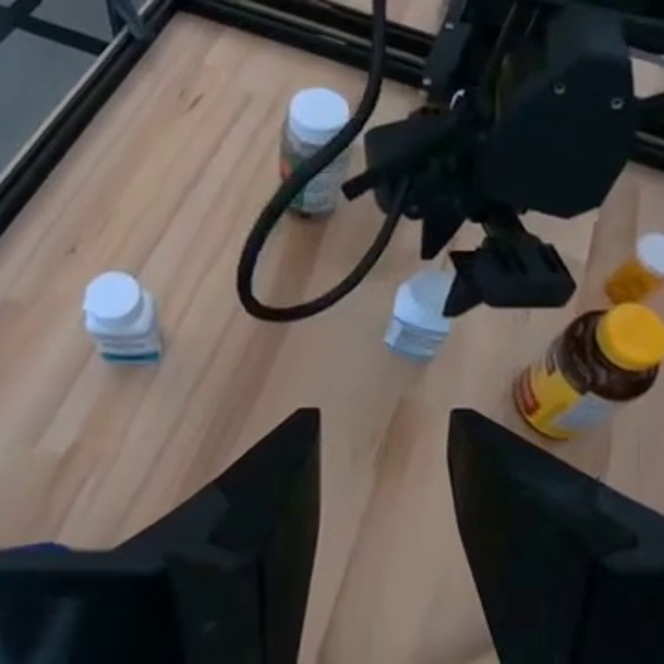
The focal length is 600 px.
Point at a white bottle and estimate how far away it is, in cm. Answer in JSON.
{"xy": [118, 303], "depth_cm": 43.0}
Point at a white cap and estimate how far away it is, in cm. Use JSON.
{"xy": [659, 249], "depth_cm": 53.3}
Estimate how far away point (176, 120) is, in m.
0.62
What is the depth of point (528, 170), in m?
0.29
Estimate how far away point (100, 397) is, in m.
0.48
